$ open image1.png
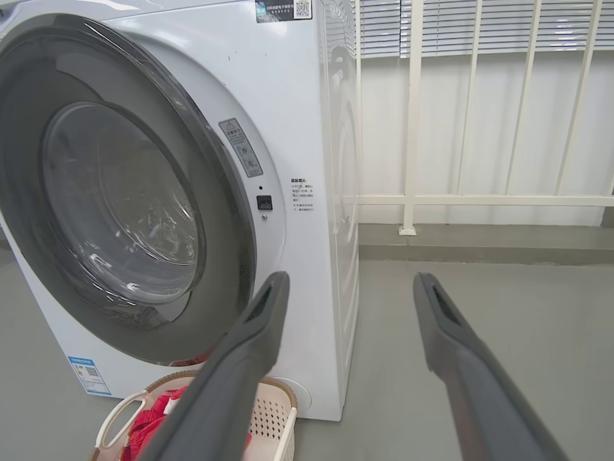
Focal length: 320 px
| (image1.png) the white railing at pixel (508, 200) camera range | 124.9cm |
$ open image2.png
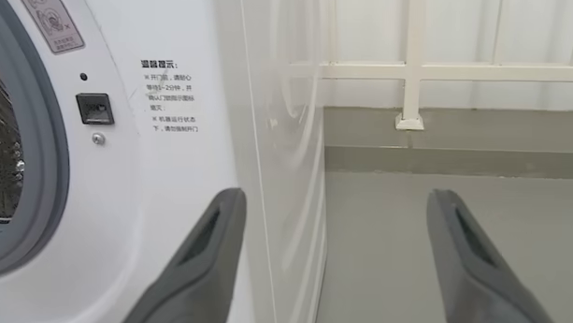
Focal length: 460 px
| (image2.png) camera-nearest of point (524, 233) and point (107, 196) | Point (107, 196) |
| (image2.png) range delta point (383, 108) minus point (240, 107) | 105.0cm |
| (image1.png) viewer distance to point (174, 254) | 57.8cm |
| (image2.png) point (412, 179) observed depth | 112.9cm |
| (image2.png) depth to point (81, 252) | 38.7cm |
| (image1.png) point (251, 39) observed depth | 39.4cm |
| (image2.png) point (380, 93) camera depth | 132.9cm |
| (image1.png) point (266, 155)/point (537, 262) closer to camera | Point (266, 155) |
